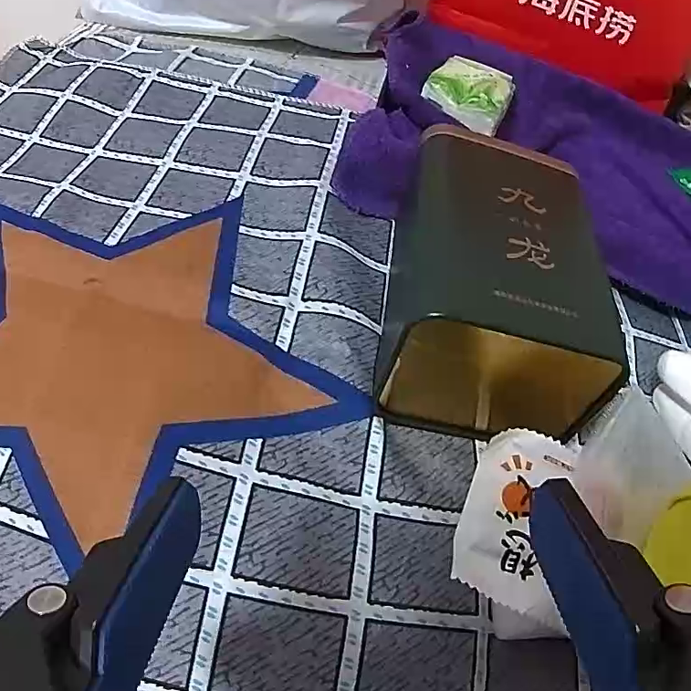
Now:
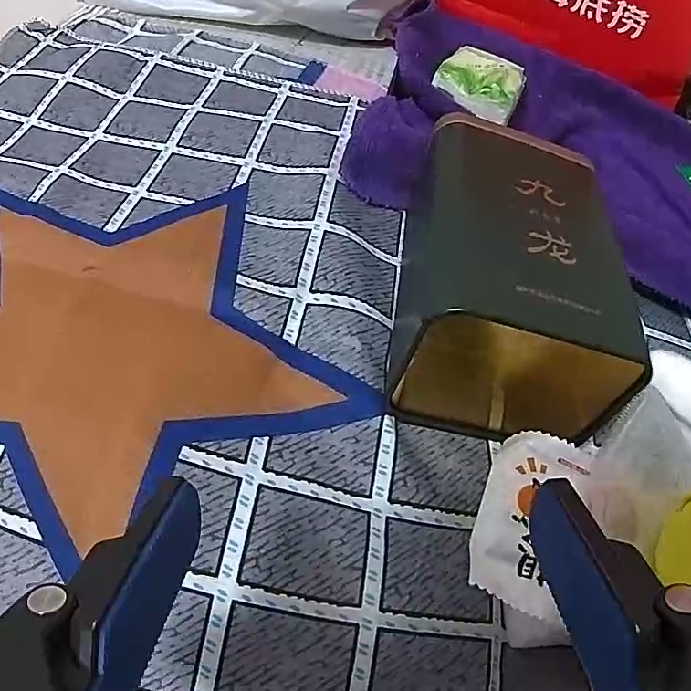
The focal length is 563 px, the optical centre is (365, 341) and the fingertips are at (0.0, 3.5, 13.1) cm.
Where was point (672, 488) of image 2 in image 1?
[658, 487]
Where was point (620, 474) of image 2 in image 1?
[605, 472]
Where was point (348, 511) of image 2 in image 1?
[338, 508]
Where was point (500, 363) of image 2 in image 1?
[485, 366]
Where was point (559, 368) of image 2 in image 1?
[545, 369]
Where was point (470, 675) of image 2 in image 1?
[456, 665]
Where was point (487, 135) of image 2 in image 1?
[471, 145]
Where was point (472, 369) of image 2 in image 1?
[458, 372]
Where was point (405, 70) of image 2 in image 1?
[395, 82]
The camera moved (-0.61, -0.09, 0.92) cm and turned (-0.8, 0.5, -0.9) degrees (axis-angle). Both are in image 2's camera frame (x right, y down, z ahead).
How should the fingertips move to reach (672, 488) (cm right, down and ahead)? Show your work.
Match in image 1: (658, 487)
Lens distortion: too large to triangulate
Estimated depth ~ 17.0 cm
Right of the camera ~ 10.7 cm
Down from the camera ~ 5.1 cm
From the fingertips = (right, down, depth) - fingertips = (10.7, 5.1, 17.0) - (0.0, 3.5, 13.1) = (10.7, 1.6, 3.9) cm
Is that point where the fingertips would close? no
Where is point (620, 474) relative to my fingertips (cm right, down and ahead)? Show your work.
Match in image 1: (605, 472)
Lens distortion: too large to triangulate
Estimated depth ~ 16.5 cm
Right of the camera ~ 8.2 cm
Down from the camera ~ 4.3 cm
From the fingertips = (right, down, depth) - fingertips = (8.2, 4.3, 16.5) - (0.0, 3.5, 13.1) = (8.2, 0.8, 3.4) cm
Is that point where the fingertips would close? no
